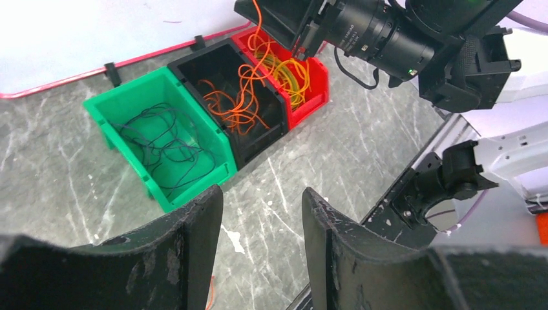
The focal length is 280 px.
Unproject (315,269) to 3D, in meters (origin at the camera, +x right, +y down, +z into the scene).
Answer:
(0.015, 0.041, 0.102)

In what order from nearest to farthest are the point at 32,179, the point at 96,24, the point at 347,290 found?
1. the point at 347,290
2. the point at 32,179
3. the point at 96,24

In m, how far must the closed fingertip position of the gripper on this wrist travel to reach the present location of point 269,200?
0.317

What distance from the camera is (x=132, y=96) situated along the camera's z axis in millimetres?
379

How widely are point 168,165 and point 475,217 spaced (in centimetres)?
64.7

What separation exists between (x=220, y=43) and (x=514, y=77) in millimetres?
379

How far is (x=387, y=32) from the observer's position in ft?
0.871

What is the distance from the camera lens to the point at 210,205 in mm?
117

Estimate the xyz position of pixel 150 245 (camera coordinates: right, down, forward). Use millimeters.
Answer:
(-31, 22, 70)

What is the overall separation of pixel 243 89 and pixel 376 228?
34.4 cm

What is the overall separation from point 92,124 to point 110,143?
0.170 ft

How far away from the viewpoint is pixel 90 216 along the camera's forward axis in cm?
36.6

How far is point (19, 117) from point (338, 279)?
1.594 ft

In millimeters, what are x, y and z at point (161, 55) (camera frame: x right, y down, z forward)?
(-196, -178, 485)

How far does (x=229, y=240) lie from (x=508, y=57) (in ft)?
1.303

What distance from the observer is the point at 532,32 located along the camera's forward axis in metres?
0.270

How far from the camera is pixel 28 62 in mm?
369

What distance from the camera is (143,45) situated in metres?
0.438

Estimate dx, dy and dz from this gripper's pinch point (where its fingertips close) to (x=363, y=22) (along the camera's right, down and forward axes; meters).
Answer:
(0.091, -0.144, 0.112)

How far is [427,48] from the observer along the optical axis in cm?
26.9

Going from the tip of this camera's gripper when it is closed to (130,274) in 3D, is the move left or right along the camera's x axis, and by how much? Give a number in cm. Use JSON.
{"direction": "left", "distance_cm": 2.1}

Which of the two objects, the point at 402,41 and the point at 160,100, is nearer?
the point at 402,41

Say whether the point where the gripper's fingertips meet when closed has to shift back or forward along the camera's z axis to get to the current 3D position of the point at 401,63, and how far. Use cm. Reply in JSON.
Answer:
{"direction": "forward", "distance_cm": 13.1}

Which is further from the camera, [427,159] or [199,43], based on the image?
[427,159]

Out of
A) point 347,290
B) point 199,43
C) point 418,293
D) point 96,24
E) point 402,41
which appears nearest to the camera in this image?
point 418,293

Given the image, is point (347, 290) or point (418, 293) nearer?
point (418, 293)

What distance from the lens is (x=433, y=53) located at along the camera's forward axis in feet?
0.891
